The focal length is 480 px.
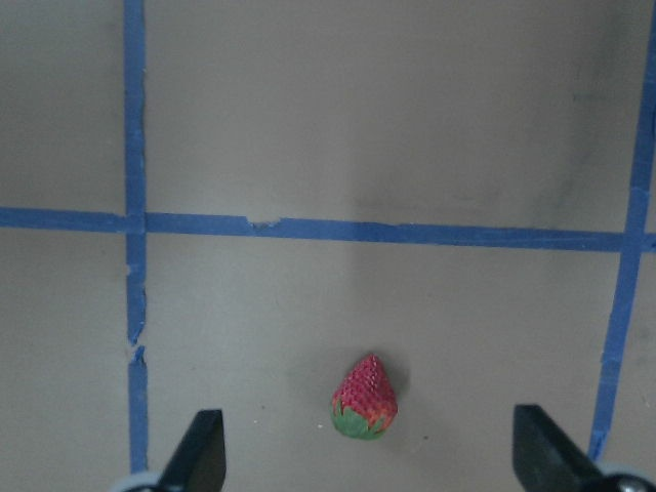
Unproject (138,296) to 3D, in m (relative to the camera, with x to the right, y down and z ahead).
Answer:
(-0.096, 0.025, 0.240)

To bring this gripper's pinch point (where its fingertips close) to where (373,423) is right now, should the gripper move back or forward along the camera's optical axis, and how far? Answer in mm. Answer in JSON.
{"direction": "forward", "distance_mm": 60}

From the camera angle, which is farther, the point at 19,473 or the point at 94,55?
the point at 19,473

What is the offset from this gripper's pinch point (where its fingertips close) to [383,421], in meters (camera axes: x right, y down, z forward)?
(0.013, 0.024, 0.062)

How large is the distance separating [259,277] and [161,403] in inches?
3.39

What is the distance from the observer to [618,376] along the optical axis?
247 mm

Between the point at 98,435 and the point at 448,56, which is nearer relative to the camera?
the point at 448,56

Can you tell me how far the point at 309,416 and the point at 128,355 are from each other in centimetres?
9.9

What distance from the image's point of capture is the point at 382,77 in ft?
0.730

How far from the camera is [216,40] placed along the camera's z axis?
0.220 meters

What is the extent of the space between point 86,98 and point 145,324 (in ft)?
0.370

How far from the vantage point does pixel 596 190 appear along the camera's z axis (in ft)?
0.757

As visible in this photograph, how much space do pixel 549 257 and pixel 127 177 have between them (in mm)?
211

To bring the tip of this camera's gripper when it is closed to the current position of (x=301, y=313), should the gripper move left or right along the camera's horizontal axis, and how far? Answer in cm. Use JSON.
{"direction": "left", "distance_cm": 2.6}

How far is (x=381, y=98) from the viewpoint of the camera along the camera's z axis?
22.4 centimetres

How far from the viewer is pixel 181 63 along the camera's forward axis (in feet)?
0.727

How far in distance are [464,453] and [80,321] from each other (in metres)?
0.212

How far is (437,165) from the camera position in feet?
0.752

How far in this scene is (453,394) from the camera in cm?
24.9

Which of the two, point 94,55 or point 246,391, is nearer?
point 94,55

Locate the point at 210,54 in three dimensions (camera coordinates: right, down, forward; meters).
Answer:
(-0.055, -0.090, 0.221)

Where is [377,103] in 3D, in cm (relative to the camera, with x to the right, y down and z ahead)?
(2.3, -6.8, 22.4)

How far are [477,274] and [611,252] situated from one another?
0.067 m

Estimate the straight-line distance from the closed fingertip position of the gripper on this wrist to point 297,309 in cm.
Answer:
9.0

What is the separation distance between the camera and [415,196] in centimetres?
23.2
